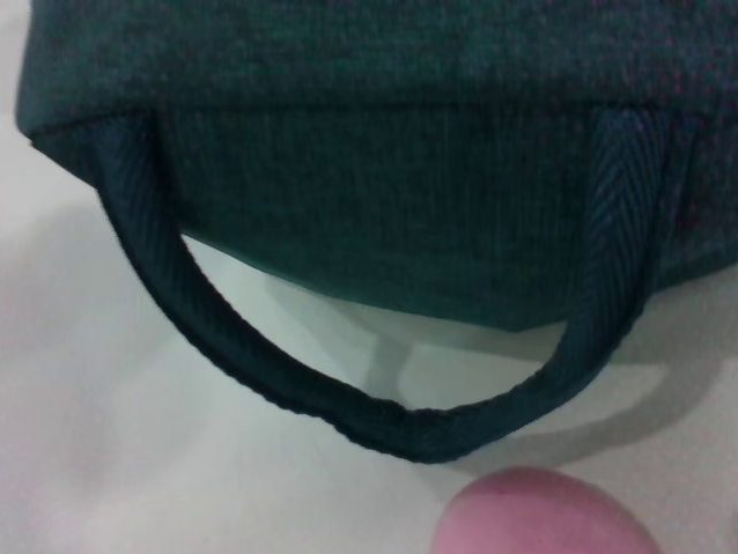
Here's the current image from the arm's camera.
The estimated depth of the surface at (614, 398) from the camera is 26.7 centimeters.
Measured from the camera, the surface at (243, 410) is 30.7 centimeters away.
The distance from the surface at (441, 349) to the surface at (243, 410) is 9.0 centimeters.
In this image, the depth of the surface at (687, 389) is roughly 26.3 centimeters.
Of the surface at (698, 532) and the surface at (441, 349), the shallower in depth is the surface at (698, 532).
Seen from the camera, the surface at (392, 470) lies at a depth of 27.5 centimeters.
The range from the camera to the surface at (658, 493) is 24.1 centimeters.
The Euclidean distance from the surface at (392, 470) to the surface at (687, 389) measures 11.6 centimeters.
